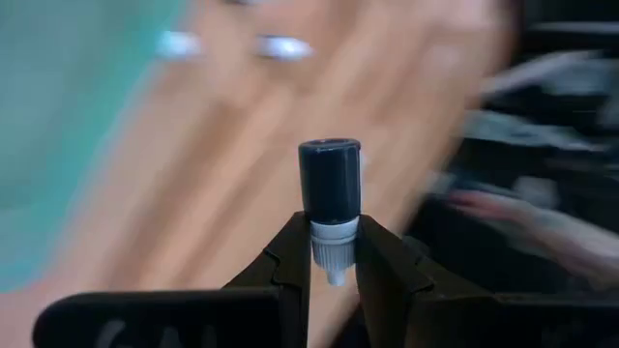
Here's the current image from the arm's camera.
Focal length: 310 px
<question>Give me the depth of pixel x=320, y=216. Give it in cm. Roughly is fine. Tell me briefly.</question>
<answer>The depth is 9 centimeters.</answer>
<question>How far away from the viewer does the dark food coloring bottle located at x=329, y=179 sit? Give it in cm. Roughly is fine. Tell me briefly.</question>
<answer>The dark food coloring bottle located at x=329, y=179 sits about 9 centimeters away.</answer>
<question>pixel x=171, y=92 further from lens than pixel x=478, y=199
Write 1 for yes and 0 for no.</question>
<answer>0</answer>
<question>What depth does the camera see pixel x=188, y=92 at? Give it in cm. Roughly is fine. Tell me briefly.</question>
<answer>It's roughly 24 centimeters from the lens.</answer>
